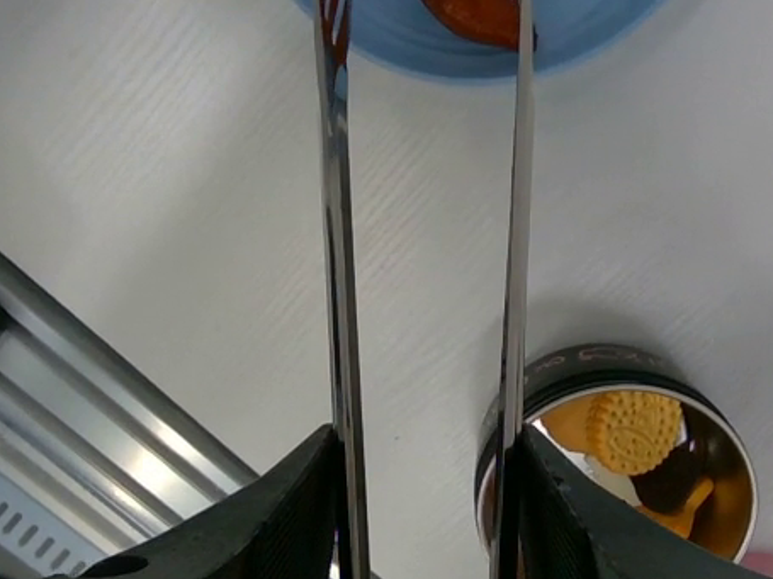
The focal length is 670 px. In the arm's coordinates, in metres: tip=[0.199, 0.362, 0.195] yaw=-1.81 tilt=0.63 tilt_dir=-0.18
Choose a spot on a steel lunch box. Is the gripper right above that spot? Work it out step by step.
Steel lunch box: at (578, 367)
Spot straight below the gripper: (445, 293)
Error right in the image ≈ 0.060 m
Error up in the image ≈ -0.025 m
Image right, in the arm's axes = (cos(yaw), sin(yaw)) = (cos(-1.81), sin(-1.81)) = (-0.237, -0.972)
Image up, in the arm's axes = (-sin(yaw), cos(yaw)) = (0.972, -0.237)
Move = error right · image right + error up · image up = 0.060 · (-0.237, -0.972) + (-0.025) · (0.972, -0.237) = (-0.039, -0.052) m
New position = tip + move = (0.199, 0.362) + (-0.039, -0.052) = (0.160, 0.310) m
Distance to move = √((-0.039)² + (-0.052)²) = 0.065 m
Lined up (within 0.02 m)? 0.065 ≥ 0.02, so no
